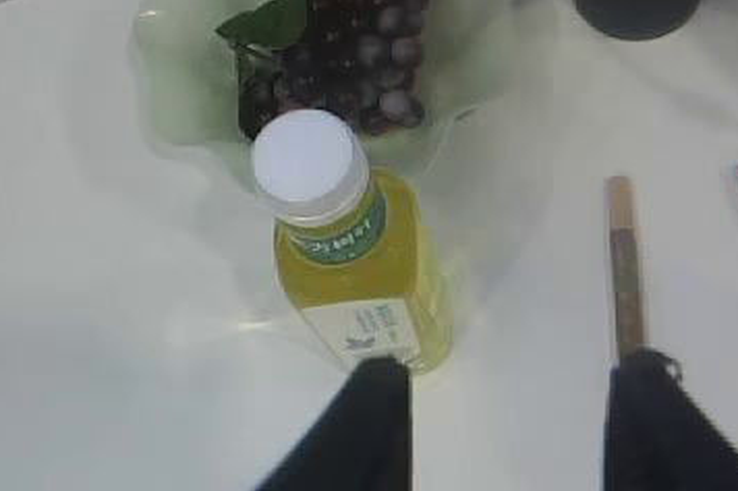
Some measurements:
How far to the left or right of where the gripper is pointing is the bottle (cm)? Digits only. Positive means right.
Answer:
-5.7
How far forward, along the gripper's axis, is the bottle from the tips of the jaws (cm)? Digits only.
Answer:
26.2
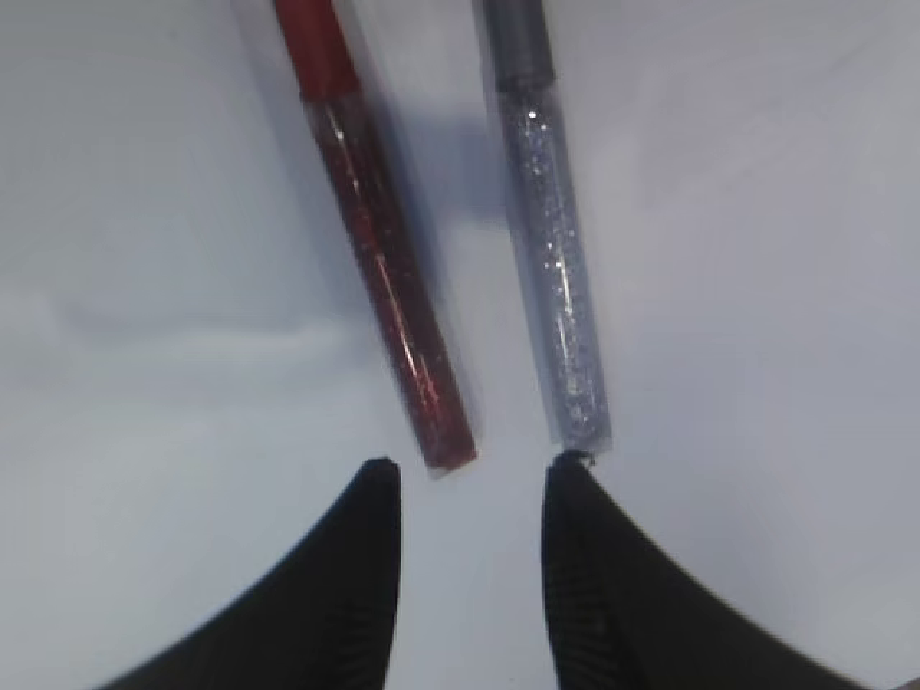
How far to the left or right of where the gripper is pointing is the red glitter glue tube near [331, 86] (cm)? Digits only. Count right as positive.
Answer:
-3.0
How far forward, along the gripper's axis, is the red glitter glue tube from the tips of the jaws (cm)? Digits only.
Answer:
5.9
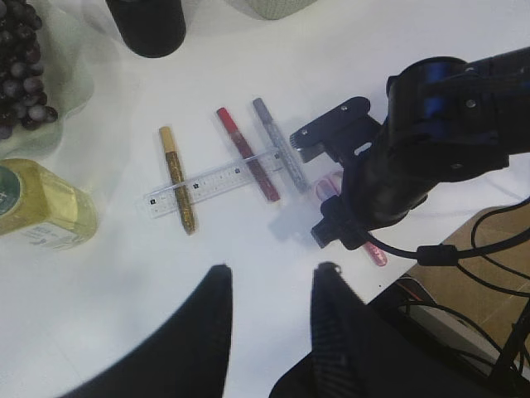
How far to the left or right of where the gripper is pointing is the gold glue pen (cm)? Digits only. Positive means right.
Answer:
-11.8
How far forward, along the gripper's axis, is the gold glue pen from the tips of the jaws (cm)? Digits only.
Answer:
35.9
